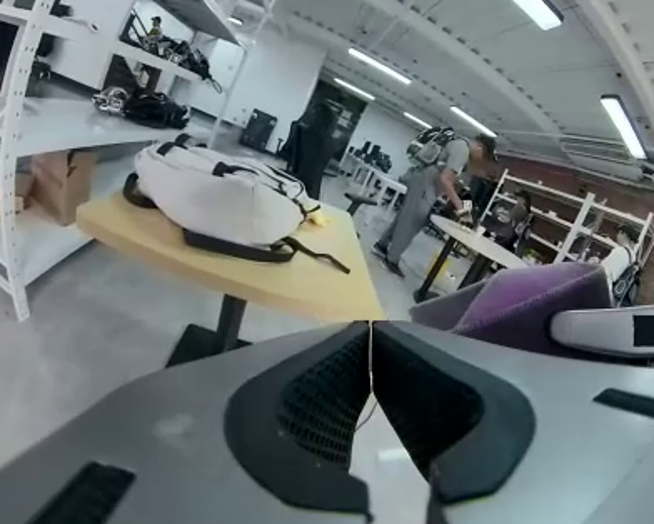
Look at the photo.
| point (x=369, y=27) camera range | 9.2 feet. |
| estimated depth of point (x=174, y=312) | 3.9 feet. |
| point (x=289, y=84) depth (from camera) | 14.4 feet. |
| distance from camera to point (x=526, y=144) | 12.4 feet. |
